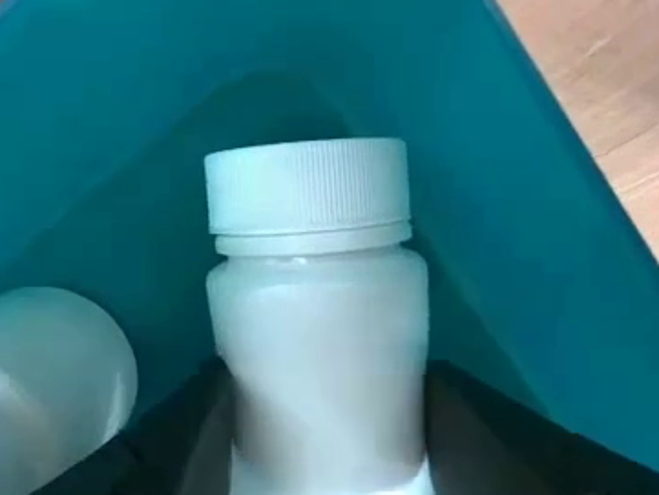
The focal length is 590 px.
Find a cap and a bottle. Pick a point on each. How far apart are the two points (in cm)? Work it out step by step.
Cap: at (309, 196), depth ≈ 9.0 cm
Bottle: at (316, 287), depth ≈ 9.1 cm
Offset across the image ≈ 1.4 cm
Depth offset = 9.1 - 9.0 = 0.1 cm
Straight-line distance = √(offset across the image² + depth offset²) = √(1.4² + 0.1²) = 1.4 cm
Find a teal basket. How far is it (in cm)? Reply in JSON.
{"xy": [13, 178], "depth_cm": 12.4}
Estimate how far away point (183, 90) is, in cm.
12.1
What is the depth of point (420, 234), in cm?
13.0
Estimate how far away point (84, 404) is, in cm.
10.8
